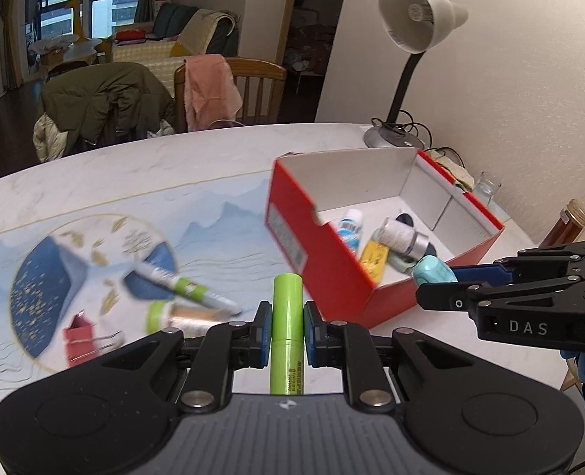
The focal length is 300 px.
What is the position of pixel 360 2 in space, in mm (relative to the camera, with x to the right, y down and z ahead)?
(257, -875, 862)

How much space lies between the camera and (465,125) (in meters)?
0.722

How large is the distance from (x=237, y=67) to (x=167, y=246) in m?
0.952

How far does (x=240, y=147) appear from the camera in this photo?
0.582m

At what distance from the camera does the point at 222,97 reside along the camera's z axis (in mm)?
1072

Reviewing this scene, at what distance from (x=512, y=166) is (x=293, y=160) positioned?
63.8cm

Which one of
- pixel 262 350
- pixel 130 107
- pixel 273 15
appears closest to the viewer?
pixel 262 350

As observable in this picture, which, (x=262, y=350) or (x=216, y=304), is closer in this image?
(x=262, y=350)

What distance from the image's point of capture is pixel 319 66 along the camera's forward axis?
317.1 centimetres

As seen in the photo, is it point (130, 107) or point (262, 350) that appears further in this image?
point (130, 107)

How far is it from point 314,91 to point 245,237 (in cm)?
324.7

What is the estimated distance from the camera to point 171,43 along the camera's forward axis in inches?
79.29

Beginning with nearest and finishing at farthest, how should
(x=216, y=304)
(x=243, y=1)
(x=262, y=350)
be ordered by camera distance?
(x=262, y=350) → (x=216, y=304) → (x=243, y=1)

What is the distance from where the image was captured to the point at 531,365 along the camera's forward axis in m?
0.331

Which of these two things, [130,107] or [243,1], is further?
[243,1]

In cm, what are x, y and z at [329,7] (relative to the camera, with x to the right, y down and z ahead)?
(59.4, -355.8, 370.0)

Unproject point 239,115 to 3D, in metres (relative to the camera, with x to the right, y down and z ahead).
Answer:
(-0.220, -0.509, 1.192)

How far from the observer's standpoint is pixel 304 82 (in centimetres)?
323.4

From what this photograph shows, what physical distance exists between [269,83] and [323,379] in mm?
1190

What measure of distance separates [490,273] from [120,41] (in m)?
3.469

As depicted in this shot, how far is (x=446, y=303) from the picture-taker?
0.163m

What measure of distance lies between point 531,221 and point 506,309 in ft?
2.422

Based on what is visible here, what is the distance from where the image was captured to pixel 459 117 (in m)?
0.732
